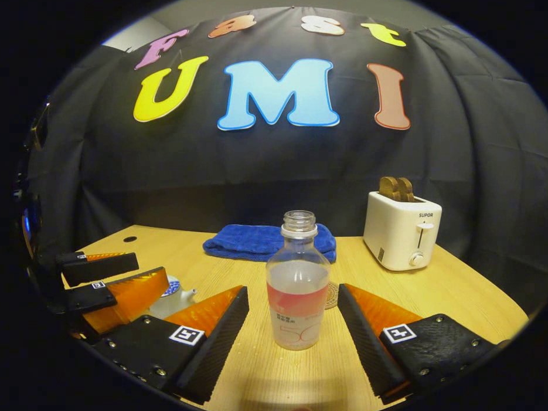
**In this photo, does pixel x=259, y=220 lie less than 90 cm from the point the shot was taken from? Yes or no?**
yes

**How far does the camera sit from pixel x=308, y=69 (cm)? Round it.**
43 cm

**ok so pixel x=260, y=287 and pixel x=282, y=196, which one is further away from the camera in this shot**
pixel x=282, y=196

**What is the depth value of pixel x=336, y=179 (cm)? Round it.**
51 cm

